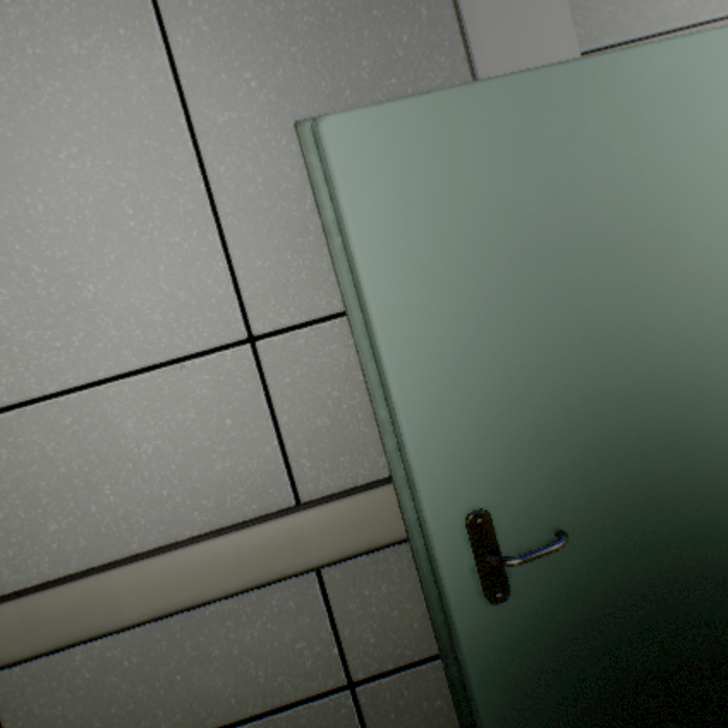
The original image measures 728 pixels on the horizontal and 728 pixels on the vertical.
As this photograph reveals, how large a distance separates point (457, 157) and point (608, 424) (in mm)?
751

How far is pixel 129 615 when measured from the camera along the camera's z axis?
1.42 metres

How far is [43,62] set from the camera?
4.21 feet

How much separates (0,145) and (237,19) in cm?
69

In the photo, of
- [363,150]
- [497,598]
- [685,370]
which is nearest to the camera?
[363,150]

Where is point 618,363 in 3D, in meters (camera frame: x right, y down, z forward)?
(0.62, -0.01, 1.42)

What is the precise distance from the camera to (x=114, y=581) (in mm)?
1402

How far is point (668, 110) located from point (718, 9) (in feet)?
1.51

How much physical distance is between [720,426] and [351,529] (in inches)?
38.9

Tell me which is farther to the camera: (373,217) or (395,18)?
(395,18)

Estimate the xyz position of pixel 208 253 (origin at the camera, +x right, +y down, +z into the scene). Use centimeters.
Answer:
(-41, -29, 140)

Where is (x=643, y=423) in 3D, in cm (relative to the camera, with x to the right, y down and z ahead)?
(69, 14, 145)

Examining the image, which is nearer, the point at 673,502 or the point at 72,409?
the point at 72,409

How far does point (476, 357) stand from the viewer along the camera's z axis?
1.32 m

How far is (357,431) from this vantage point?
1.52m

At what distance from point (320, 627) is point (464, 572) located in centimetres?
48

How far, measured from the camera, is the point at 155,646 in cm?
149

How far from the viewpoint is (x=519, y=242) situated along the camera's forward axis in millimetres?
1324

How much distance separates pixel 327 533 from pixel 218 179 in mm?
976

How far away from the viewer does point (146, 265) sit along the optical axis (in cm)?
138

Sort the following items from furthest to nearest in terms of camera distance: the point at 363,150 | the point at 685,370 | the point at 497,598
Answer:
the point at 685,370
the point at 497,598
the point at 363,150

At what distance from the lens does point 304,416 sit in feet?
4.90
